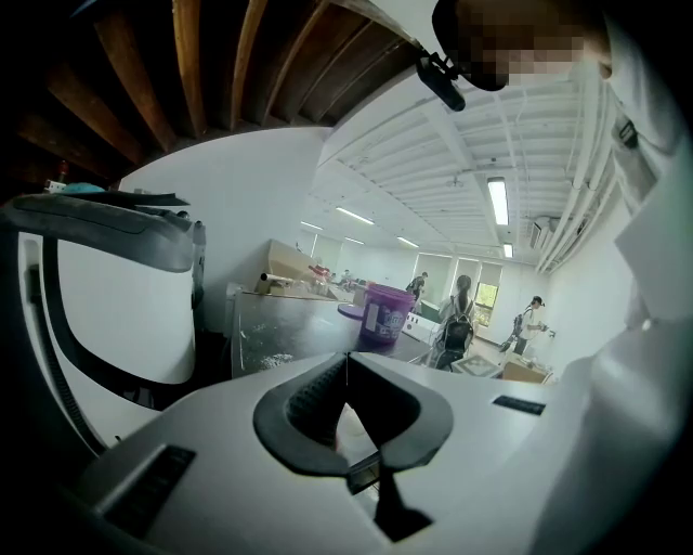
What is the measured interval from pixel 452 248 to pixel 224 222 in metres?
5.158

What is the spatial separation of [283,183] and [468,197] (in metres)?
2.845

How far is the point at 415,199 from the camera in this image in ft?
9.841

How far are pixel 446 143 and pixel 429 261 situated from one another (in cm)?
381.5

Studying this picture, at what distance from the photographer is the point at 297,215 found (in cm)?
159.3

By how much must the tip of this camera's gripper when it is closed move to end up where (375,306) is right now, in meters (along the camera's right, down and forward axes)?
(0.080, 0.042, 0.380)

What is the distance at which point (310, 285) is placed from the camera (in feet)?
3.597

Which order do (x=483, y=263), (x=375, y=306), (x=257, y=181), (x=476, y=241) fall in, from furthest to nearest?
(x=483, y=263), (x=476, y=241), (x=257, y=181), (x=375, y=306)

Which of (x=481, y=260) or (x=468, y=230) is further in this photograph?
(x=481, y=260)

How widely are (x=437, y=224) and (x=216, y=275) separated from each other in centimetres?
451.7

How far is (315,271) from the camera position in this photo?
103.0cm

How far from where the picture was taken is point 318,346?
380 mm

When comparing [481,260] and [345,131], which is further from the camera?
[481,260]

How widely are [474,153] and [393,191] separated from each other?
1.705 metres

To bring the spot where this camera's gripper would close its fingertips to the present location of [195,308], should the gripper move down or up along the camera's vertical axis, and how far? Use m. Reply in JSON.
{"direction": "down", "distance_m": 0.162}

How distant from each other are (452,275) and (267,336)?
16.714 ft

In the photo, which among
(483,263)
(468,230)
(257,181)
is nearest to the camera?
(257,181)

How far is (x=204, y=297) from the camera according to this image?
3.916 ft

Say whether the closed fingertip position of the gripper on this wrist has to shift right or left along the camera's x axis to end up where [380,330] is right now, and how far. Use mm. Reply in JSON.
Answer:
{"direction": "right", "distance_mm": 97}

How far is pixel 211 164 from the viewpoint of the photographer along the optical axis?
3.153 ft

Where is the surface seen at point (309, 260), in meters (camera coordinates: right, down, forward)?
(-0.393, -0.150, 1.699)

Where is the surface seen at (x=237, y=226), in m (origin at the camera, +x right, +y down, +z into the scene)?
(-0.958, -0.432, 1.259)

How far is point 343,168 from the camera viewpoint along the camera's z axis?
236.0 centimetres

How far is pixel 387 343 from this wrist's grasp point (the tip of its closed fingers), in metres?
0.430

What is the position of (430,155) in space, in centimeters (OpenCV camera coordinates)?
(106.8, -151.9, 167.4)

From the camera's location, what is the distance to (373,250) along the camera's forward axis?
16.285 feet
